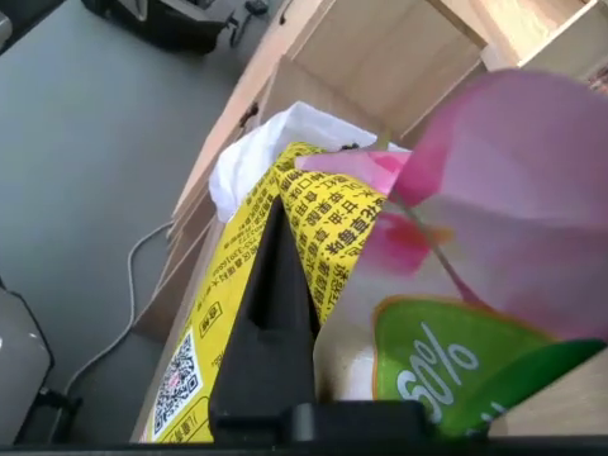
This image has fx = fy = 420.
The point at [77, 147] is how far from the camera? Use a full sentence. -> The point at [77, 147] lies at roughly 1.28 m from the camera.
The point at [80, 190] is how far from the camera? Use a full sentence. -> The point at [80, 190] lies at roughly 1.21 m from the camera.
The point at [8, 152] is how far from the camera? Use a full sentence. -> The point at [8, 152] lies at roughly 1.13 m from the camera.
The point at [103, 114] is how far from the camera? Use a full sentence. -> The point at [103, 114] lies at roughly 1.43 m from the camera.
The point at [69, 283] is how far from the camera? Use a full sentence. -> The point at [69, 283] lies at roughly 1.04 m from the camera.
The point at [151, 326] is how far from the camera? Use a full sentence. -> The point at [151, 326] lies at roughly 1.07 m from the camera.
